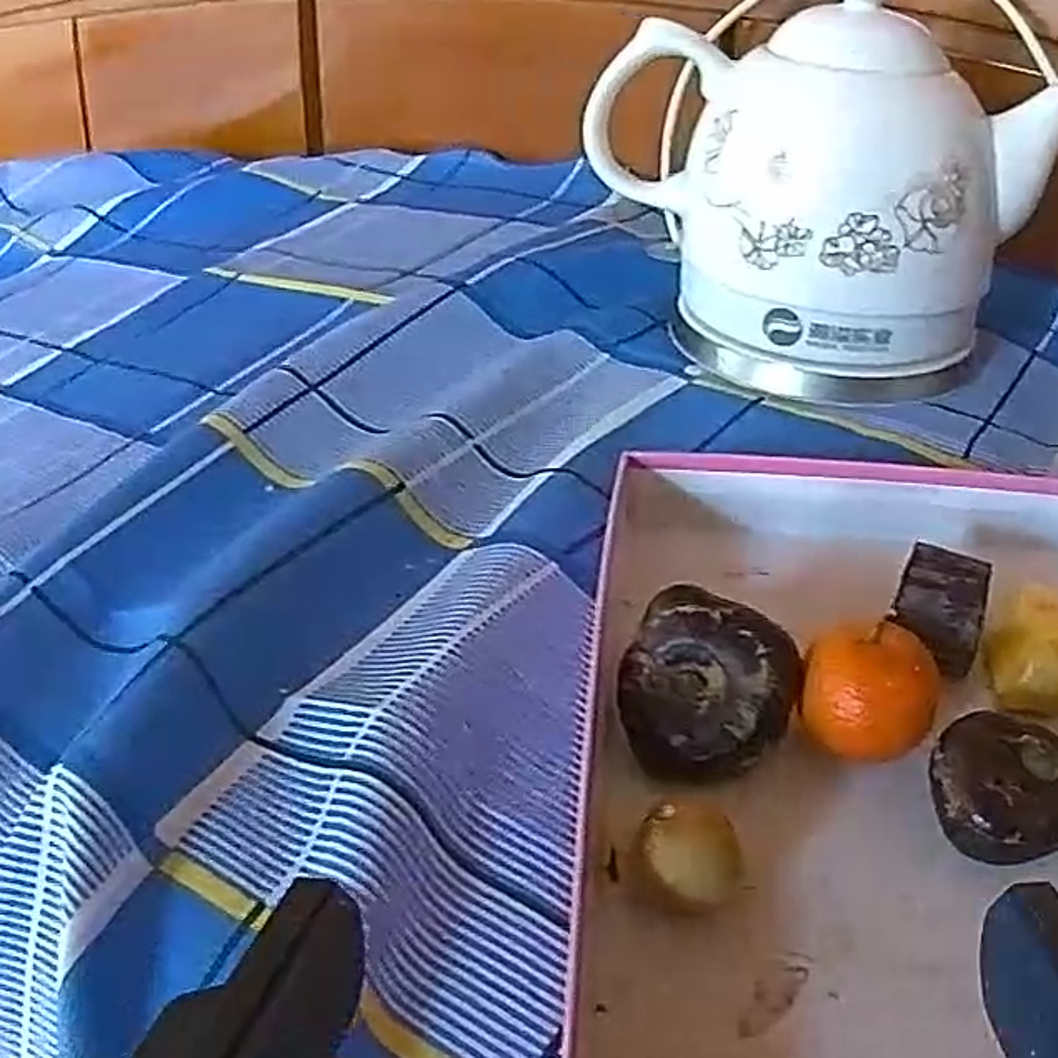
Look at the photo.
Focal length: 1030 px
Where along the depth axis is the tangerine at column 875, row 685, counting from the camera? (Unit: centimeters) 26.2
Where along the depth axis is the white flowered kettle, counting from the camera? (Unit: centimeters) 39.7
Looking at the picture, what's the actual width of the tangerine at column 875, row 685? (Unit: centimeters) 3.7
